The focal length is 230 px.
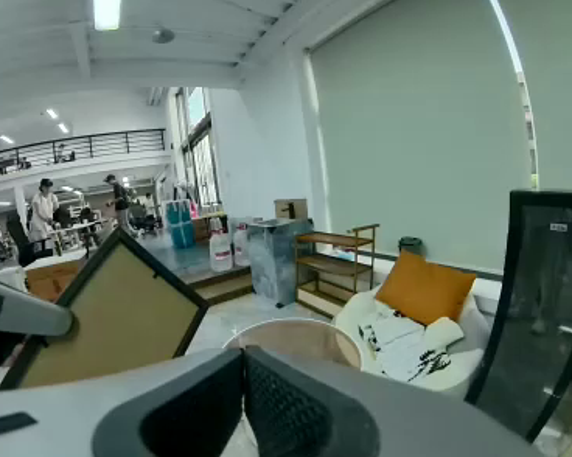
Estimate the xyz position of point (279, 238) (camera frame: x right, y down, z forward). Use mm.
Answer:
(-60, 88, 2070)

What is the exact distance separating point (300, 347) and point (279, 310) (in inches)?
38.84

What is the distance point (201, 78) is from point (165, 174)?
15.930 feet

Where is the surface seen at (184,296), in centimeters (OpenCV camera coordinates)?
(-12.3, 8.3, 26.4)

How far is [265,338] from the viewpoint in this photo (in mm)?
1121

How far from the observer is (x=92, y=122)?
5074 millimetres

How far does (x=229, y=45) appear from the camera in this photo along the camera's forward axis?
89.13 inches

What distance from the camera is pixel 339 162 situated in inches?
86.59

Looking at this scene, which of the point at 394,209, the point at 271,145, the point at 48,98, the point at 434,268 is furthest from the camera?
the point at 48,98

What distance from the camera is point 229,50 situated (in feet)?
7.725

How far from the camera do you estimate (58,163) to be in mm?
4722

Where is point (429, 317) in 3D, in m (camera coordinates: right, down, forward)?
(0.845, 0.502, 1.239)

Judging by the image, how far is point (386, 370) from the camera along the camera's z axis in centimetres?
107.5

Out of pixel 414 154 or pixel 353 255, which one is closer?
pixel 414 154

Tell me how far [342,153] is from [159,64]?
7.517ft

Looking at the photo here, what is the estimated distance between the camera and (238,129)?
10.320 ft

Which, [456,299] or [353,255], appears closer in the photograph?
[456,299]

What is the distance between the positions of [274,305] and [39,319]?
217.8 centimetres

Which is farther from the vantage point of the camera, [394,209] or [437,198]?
[394,209]

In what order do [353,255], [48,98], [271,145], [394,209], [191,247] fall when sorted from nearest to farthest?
[394,209] → [353,255] → [271,145] → [191,247] → [48,98]

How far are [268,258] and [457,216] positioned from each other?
1.543 metres

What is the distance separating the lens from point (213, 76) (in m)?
2.611

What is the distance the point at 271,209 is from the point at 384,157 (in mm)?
1459
